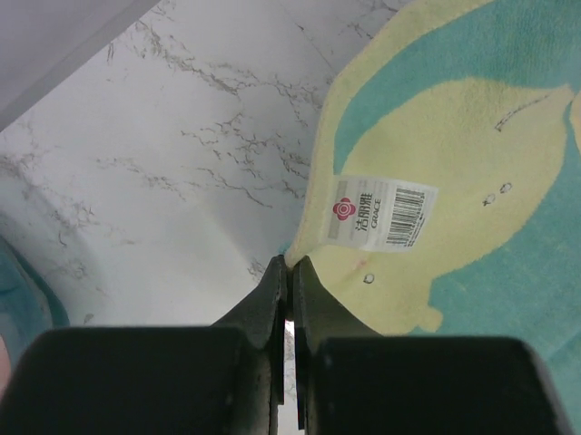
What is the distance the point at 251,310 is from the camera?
88 millimetres

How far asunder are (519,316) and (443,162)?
150mm

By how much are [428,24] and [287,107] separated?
0.503 ft

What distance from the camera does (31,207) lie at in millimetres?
301

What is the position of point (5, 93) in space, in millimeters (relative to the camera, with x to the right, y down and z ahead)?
(-240, -104, 291)

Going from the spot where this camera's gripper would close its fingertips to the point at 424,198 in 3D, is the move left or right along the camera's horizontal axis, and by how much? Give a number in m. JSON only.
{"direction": "right", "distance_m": 0.054}

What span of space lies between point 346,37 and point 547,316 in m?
0.280

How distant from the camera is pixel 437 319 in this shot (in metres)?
0.290

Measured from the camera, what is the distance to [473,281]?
28.8cm

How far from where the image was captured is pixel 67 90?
29.7 centimetres

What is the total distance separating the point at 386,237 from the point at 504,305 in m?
0.207

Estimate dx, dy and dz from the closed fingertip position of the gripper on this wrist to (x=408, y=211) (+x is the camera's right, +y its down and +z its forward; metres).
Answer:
(0.047, -0.022, -0.006)

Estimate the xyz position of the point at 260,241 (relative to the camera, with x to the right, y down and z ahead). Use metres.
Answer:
(-0.030, 0.019, 0.296)

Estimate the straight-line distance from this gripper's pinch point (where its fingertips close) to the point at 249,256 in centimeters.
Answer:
15.2

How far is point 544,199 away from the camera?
27.9 cm

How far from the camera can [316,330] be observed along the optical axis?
0.074 m

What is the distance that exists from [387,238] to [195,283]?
0.203m

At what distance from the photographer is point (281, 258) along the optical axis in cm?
13.5

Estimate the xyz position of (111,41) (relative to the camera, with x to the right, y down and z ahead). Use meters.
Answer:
(-0.155, -0.149, 0.295)

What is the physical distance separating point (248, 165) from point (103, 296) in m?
0.167

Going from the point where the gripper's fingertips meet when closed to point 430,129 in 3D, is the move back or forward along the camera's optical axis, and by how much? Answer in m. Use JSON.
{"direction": "forward", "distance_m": 0.067}

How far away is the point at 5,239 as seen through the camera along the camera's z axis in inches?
11.91
